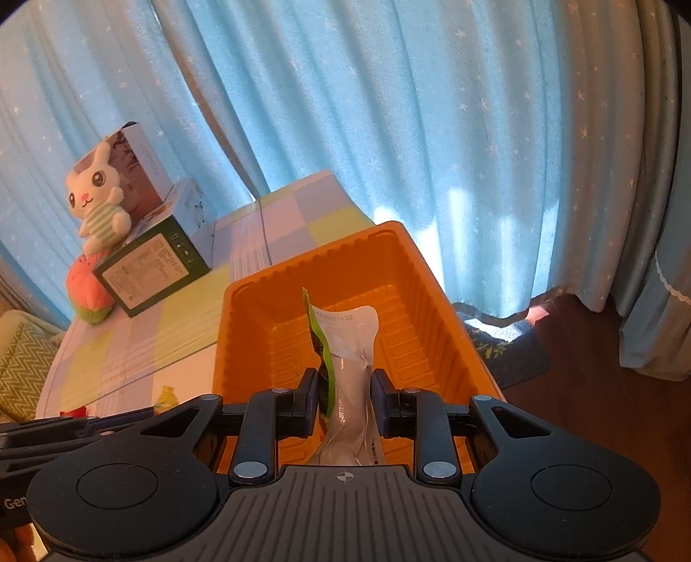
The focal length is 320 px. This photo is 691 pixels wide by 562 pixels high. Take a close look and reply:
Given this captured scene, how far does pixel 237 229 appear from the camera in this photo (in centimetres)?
62.9

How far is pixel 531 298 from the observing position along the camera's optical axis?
105.4 cm

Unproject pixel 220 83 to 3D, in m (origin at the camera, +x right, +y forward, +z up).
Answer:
(-0.268, 0.555, 0.469)

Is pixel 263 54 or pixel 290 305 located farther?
pixel 263 54

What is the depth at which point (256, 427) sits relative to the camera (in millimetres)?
74

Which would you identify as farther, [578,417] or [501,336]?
[501,336]

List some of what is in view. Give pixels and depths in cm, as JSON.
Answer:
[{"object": "green-edged snack packet", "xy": [348, 368], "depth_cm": 13.4}, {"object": "plush rabbit", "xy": [97, 199], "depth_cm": 42.7}, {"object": "green box", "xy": [151, 268], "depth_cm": 49.9}]

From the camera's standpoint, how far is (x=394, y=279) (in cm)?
36.7

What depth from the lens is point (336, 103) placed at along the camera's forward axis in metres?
0.635

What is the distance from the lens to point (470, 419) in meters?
0.084

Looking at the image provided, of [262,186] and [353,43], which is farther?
[262,186]

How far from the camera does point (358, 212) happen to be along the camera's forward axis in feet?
1.694

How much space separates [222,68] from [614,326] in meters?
1.497

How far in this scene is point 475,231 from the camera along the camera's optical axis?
34.62 inches

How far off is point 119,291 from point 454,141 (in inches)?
31.87

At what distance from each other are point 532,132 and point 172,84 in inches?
32.21

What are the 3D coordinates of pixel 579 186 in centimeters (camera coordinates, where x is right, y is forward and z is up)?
(71.9, 75.2, 34.6)

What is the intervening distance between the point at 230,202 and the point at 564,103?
0.881 m
